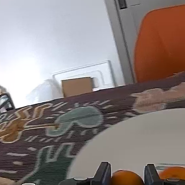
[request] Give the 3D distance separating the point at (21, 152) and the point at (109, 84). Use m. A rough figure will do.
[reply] Roughly 1.41 m.
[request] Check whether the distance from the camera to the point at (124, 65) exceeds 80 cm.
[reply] Yes.
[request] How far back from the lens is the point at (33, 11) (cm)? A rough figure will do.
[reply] Roughly 173 cm.
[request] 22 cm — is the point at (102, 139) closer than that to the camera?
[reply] No.
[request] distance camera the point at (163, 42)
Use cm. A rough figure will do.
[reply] Roughly 72 cm.
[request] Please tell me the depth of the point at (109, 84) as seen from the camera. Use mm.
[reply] Roughly 1778 mm.
